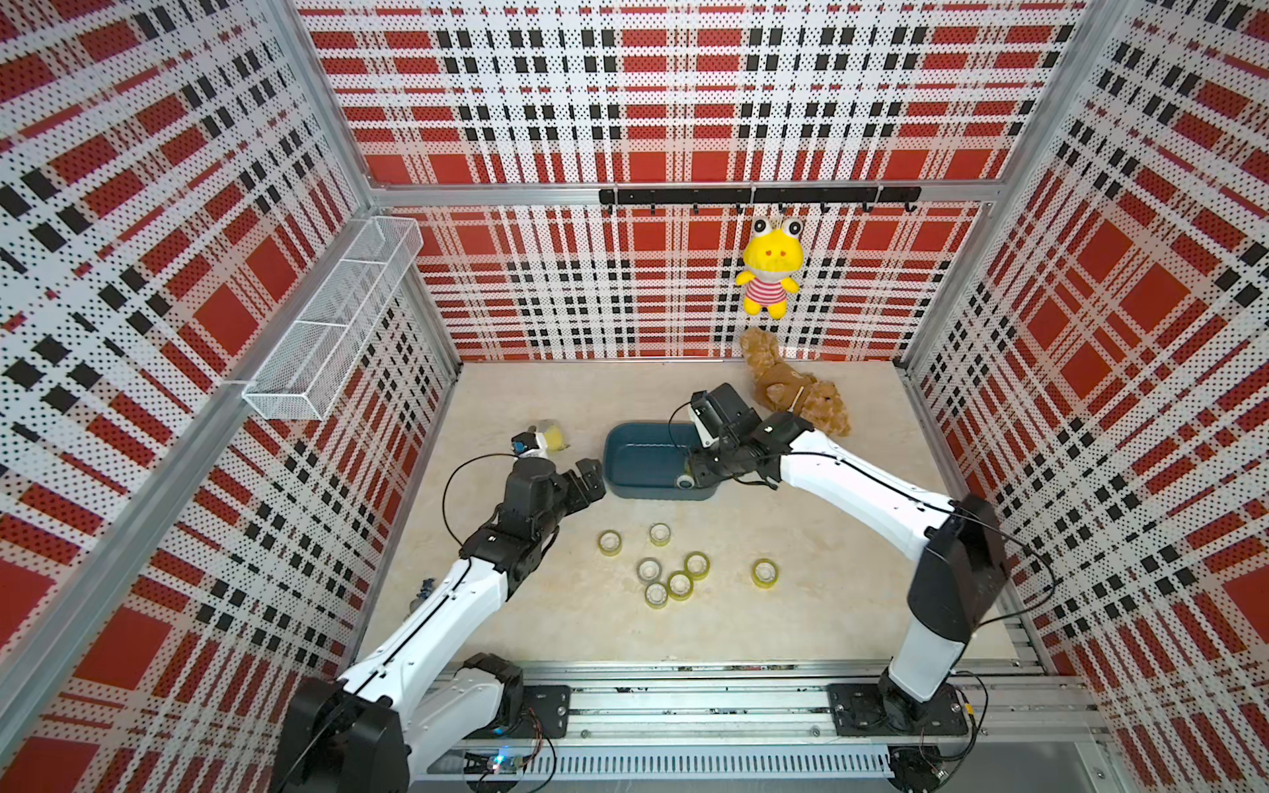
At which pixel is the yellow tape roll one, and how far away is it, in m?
(609, 542), 0.924 m
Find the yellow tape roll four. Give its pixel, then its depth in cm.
(696, 564), 90.4 cm
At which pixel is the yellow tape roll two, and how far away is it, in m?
(659, 534), 0.939 m
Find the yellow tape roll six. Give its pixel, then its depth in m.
(681, 586), 0.877 m
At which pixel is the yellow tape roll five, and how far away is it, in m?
(656, 595), 0.869 m
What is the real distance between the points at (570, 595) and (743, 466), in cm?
45.5
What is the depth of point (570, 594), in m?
0.877
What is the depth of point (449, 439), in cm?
111.2
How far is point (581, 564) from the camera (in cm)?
91.4
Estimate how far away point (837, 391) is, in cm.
104.6
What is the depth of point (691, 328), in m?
1.235
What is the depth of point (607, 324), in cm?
121.7
